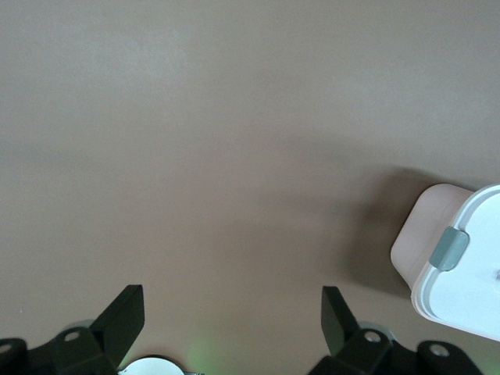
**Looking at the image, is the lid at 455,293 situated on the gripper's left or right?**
Right

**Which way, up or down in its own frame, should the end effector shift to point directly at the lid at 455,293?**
Down

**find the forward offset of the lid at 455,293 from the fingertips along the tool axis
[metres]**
Roughly 0.275 metres

